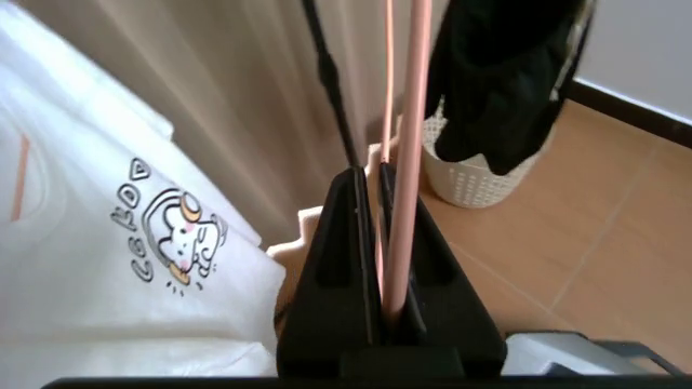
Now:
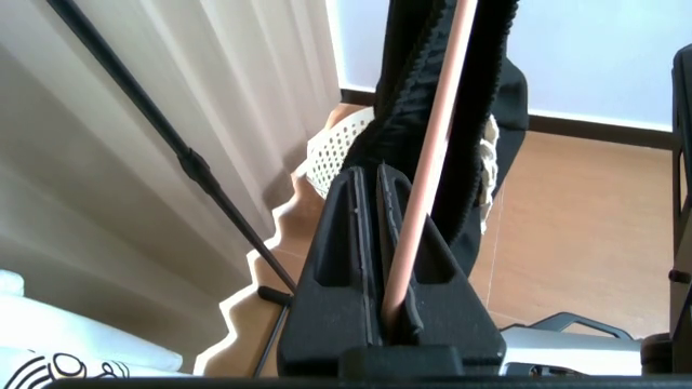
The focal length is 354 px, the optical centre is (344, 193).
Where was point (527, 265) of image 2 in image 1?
[613, 285]
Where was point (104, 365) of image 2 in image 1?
[212, 216]
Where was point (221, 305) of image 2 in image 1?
[300, 212]
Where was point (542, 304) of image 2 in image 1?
[614, 328]
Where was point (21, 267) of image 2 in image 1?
[173, 118]
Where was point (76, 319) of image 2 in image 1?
[199, 174]
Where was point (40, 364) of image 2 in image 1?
[174, 194]
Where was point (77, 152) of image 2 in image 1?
[233, 34]
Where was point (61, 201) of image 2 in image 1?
[209, 74]
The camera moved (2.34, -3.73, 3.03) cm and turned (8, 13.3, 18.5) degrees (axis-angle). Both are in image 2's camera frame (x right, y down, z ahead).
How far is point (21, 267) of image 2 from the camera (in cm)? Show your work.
Match in image 1: (173, 118)
Lens distortion: too large to triangulate
Depth: about 52.8 cm
